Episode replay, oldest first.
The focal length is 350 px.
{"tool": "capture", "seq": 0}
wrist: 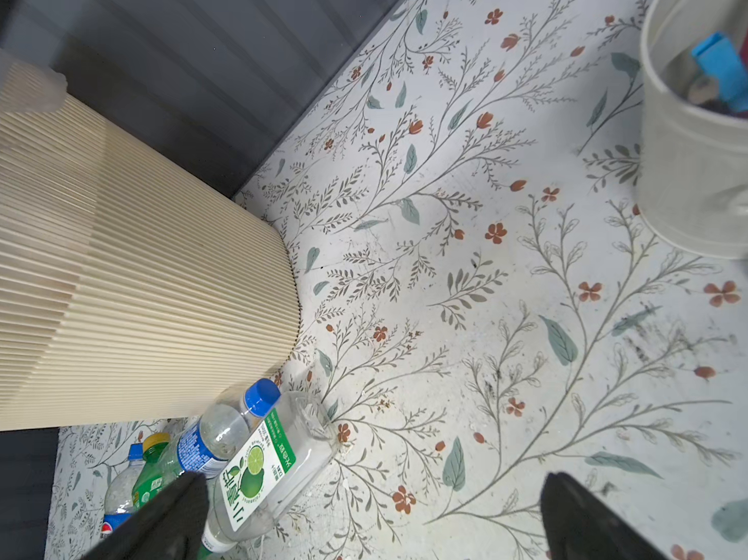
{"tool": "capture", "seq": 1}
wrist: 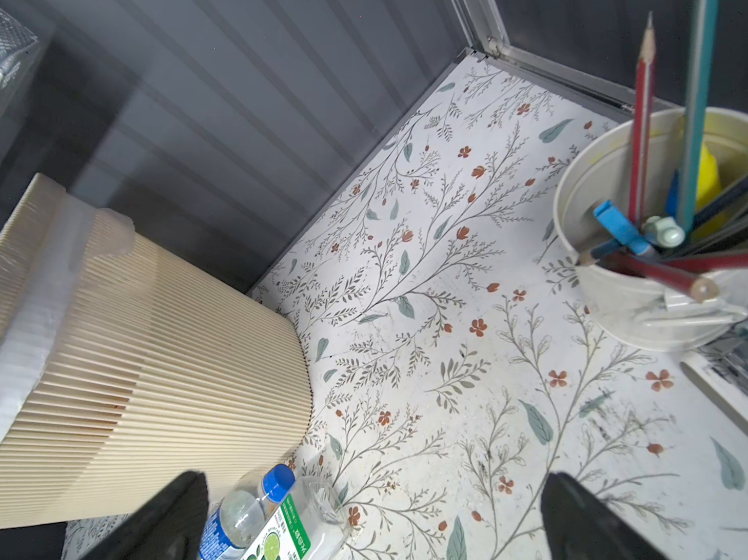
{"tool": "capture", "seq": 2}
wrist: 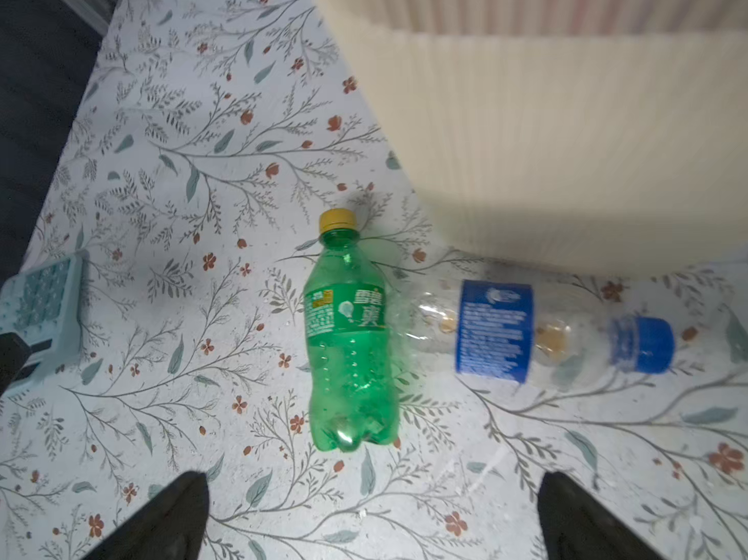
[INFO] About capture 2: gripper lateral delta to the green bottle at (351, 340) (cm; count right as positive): -1.3
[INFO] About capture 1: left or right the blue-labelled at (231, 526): left
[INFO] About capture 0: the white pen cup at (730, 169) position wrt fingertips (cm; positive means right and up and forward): 13.9, 6.8, 7.5
